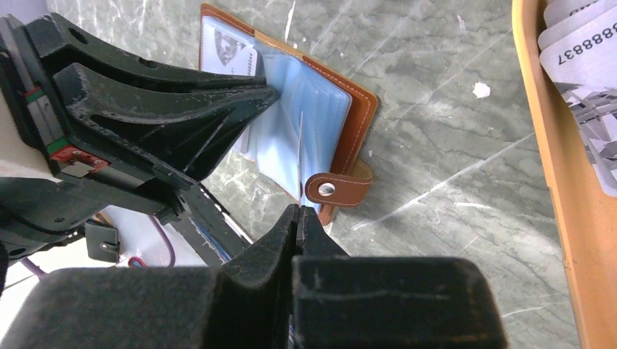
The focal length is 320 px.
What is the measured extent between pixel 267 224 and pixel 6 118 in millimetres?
206

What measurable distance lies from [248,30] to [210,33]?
3.4cm

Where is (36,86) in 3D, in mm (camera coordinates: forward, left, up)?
(114, 102, 32)

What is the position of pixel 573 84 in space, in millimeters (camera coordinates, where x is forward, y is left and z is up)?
(94, -78, 26)

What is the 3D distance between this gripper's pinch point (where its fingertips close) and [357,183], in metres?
0.042

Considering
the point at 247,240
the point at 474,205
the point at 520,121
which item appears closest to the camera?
the point at 520,121

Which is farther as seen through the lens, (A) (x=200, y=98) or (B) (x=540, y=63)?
(A) (x=200, y=98)

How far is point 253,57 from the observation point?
0.685 ft

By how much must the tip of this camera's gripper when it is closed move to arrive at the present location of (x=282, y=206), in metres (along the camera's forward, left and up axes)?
(0.116, 0.021, -0.009)

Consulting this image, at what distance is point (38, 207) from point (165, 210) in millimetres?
57

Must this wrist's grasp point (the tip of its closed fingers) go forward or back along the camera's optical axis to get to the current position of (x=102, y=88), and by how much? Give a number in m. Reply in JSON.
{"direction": "back", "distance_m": 0.029}

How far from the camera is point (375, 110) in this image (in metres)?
0.175

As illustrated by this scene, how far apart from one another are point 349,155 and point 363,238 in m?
0.062

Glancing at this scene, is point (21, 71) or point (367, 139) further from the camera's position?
point (367, 139)

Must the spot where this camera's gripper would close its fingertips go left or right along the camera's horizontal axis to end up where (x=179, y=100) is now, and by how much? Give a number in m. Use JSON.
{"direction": "left", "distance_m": 0.061}

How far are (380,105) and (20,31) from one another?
15.9cm

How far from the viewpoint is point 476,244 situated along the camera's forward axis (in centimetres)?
16.4

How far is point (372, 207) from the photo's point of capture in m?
0.201

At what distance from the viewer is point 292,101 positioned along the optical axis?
201 millimetres

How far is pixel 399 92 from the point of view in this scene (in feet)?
0.533

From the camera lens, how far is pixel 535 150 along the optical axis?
13.2 cm

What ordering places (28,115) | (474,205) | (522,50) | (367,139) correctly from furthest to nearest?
(367,139) > (474,205) > (28,115) > (522,50)

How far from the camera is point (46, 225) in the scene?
14.6 cm

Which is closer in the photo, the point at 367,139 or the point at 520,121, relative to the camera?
the point at 520,121

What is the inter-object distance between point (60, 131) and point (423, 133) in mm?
154

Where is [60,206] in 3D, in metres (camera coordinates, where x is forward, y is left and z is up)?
(0.142, 0.116, -0.015)

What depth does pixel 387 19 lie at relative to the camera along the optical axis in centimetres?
15.3
